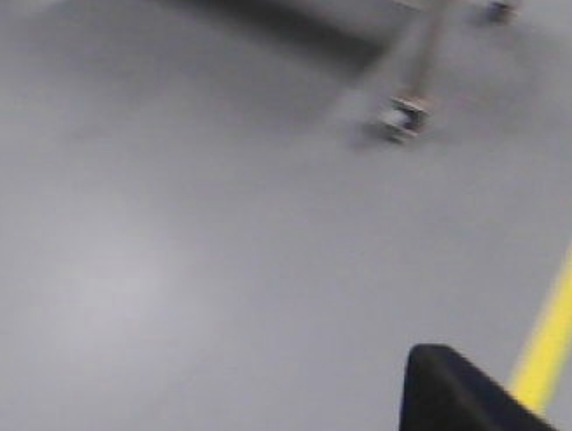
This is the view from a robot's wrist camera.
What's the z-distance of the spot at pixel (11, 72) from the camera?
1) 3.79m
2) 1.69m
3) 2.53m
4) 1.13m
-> 2) 1.69m
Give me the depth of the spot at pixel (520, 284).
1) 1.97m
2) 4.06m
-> 1) 1.97m
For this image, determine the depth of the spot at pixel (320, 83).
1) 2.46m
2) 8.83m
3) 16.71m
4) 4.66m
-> 1) 2.46m
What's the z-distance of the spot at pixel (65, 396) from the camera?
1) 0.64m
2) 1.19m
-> 2) 1.19m
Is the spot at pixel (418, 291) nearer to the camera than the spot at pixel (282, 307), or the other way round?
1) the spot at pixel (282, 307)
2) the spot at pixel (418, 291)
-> 1) the spot at pixel (282, 307)
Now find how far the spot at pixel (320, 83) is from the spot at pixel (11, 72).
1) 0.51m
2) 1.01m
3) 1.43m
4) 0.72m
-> 2) 1.01m
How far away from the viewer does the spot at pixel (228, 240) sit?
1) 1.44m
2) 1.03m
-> 1) 1.44m
